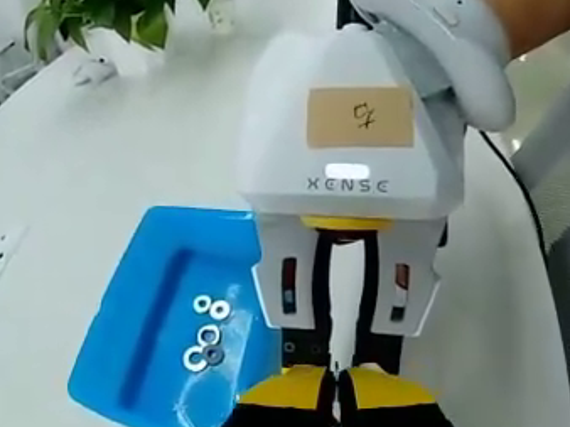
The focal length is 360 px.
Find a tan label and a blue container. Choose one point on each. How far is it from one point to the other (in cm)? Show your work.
Tan label: pixel (348, 117), depth ≈ 8.3 cm
Blue container: pixel (130, 375), depth ≈ 21.1 cm
Difference across the image ≈ 21.1 cm
Depth difference = 21.1 − 8.3 = 12.8 cm
Total distance = √(difference across the image² + depth difference²) = √(21.1² + 12.8²) = 24.7 cm
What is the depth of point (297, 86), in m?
0.087
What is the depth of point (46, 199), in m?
0.354
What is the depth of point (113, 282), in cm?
21.4
